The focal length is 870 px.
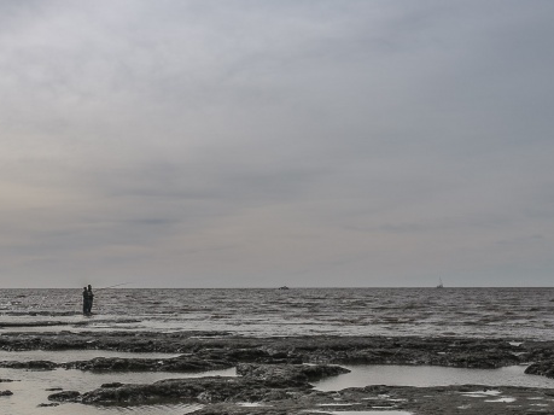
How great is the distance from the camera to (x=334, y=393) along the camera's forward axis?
1968 cm

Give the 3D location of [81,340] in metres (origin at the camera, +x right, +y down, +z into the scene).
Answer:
(-8.11, 5.56, 35.31)

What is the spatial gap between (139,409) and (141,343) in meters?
16.9

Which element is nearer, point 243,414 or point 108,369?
point 243,414

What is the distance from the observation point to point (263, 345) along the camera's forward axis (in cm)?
3337

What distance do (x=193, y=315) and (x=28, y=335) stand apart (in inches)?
1319

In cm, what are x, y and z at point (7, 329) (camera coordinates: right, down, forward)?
(-1430, 653, 4470)

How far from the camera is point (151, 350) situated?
32.2 m

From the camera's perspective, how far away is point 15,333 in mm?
39549

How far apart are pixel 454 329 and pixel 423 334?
6.57 meters

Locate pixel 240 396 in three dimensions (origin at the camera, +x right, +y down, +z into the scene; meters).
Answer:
(-0.80, 4.18, 19.08)

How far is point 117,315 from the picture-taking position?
6874 centimetres

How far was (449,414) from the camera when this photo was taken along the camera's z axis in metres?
16.4

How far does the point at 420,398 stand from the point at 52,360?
14.1m

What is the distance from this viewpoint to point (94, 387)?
2065 cm

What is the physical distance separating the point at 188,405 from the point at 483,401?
19.9 feet

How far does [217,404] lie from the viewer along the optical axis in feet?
57.6

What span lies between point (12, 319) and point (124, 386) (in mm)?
41854

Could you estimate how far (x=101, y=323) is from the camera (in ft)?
174
